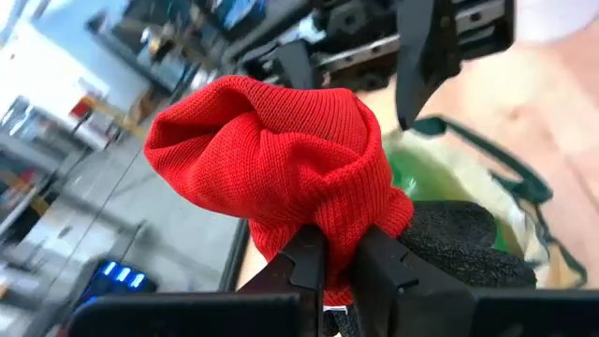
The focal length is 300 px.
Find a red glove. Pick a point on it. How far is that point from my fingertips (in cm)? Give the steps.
Where the fingertips would meet: at (330, 224), depth ≈ 11.0 cm
Red glove: at (265, 150), depth ≈ 8.5 cm
Forward = object depth - fingertip depth = 8.5 - 11.0 = -2.5 cm
Right of the fingertips ≈ -2.0 cm
Down from the fingertips ≈ -2.5 cm
Straight-line distance = √(forward² + right² + down²) = √((-2.5)² + (-2.0)² + (-2.5)²) = 4.1 cm
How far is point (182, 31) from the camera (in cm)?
410.7
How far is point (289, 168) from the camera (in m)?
0.084
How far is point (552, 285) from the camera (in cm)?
27.0
